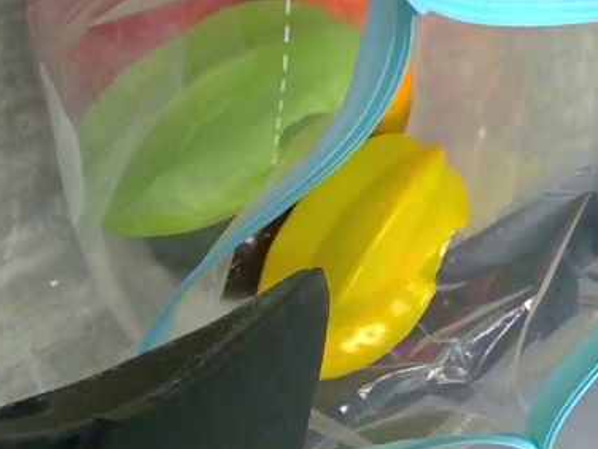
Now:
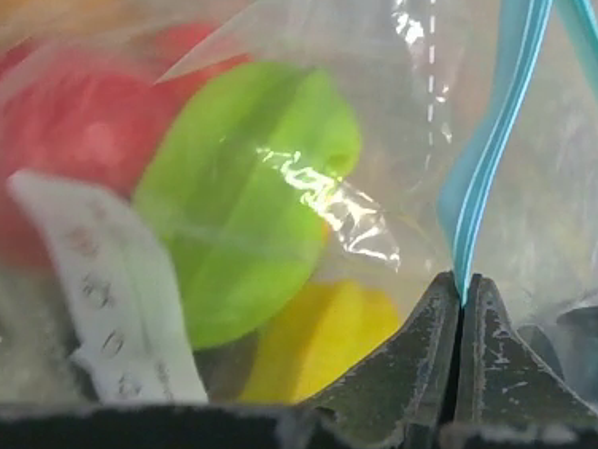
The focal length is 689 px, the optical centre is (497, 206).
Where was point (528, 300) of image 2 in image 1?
[583, 157]
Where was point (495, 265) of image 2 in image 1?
[550, 120]
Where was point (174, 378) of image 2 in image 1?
hidden
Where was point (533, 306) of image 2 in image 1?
[588, 161]
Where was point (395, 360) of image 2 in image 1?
on the gripper
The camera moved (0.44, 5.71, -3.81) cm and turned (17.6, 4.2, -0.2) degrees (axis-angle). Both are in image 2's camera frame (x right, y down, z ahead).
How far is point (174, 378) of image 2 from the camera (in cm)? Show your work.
Same point in image 1: hidden, so can't triangulate
Estimated depth ≈ 20.9 cm
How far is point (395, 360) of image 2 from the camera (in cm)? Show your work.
Same point in image 1: it moves with the camera, so can't triangulate
Estimated depth ≈ 9.4 cm
